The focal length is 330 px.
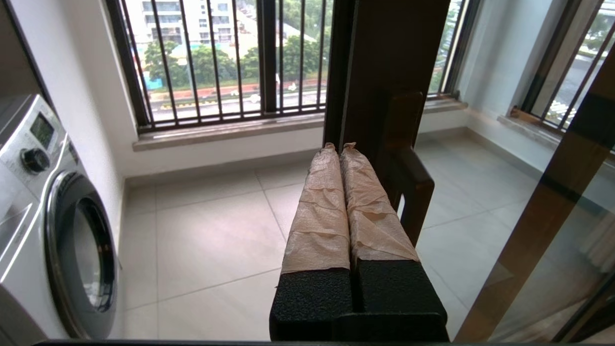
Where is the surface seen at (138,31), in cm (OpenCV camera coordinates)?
(-83.6, -69.9, 160.4)

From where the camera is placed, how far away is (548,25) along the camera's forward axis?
205.1 cm

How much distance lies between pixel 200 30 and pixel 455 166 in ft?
6.062

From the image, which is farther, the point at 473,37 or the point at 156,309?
the point at 473,37

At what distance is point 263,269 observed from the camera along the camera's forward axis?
58.80 inches

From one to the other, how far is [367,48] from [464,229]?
1.819m

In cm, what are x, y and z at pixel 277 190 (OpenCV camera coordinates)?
(-17.8, 10.1, 193.0)

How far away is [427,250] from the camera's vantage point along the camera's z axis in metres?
1.648

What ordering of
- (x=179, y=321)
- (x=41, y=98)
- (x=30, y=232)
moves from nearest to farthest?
(x=30, y=232)
(x=41, y=98)
(x=179, y=321)

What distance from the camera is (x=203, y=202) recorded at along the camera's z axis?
1804 millimetres

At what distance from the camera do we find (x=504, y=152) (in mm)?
2477

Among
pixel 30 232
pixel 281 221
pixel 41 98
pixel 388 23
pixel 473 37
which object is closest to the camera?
pixel 388 23

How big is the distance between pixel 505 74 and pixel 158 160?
247.1 centimetres

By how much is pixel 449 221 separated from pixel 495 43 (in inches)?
57.70

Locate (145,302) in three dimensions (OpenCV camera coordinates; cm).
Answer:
(-65.3, 52.3, 130.3)

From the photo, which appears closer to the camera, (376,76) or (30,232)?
(376,76)

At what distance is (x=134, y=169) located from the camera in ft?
5.978

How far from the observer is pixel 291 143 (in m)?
2.126

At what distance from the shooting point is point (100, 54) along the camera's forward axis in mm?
1485

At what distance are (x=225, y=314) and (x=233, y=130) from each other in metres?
1.034

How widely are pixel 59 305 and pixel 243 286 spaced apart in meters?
0.796

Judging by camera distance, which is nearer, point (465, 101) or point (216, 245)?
point (216, 245)

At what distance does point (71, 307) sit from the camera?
2.327ft
